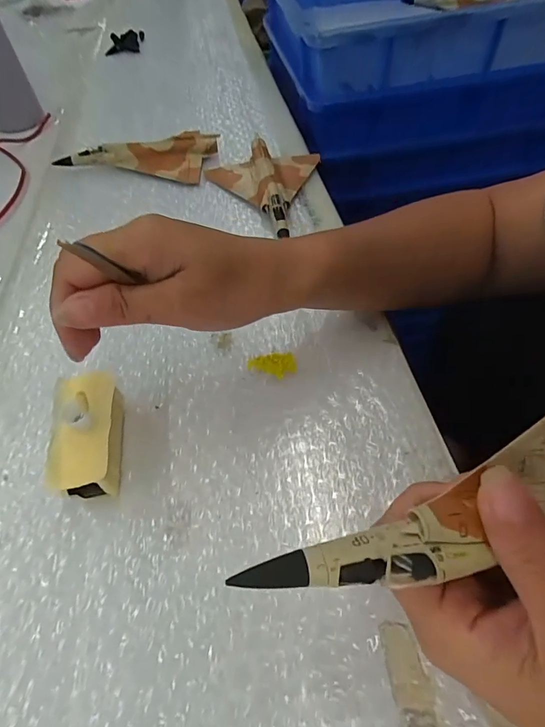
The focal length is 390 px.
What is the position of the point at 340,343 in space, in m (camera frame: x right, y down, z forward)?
(0.049, -0.014, 0.280)

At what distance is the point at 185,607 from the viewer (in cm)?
18.7

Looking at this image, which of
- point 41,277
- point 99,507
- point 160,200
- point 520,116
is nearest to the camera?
point 99,507

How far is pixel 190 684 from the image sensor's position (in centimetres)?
16.9

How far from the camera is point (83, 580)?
0.644 feet

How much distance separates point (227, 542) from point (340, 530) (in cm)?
5.9

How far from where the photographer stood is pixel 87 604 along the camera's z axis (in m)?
0.190

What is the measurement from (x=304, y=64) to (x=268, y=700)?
57.1 centimetres

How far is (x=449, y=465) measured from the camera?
22.4 centimetres

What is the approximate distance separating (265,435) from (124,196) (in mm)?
309

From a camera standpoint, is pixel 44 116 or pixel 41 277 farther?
pixel 44 116

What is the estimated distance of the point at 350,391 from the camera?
25.4 cm

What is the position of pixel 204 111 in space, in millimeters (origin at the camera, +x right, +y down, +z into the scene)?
(-89, -330, 517)

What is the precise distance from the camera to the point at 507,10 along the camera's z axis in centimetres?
41.5

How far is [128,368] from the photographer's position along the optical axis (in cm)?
27.1

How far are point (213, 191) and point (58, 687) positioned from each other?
0.396m

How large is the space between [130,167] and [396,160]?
1.125 feet

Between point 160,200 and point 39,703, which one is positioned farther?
point 160,200

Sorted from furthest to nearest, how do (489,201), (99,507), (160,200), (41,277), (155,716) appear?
(160,200) > (41,277) > (489,201) > (99,507) > (155,716)

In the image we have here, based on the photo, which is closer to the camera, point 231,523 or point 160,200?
point 231,523

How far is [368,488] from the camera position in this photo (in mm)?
216

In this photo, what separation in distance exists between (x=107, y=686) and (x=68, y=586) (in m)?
0.048

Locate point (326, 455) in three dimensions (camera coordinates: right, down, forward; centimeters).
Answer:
(3.2, 5.4, 23.0)
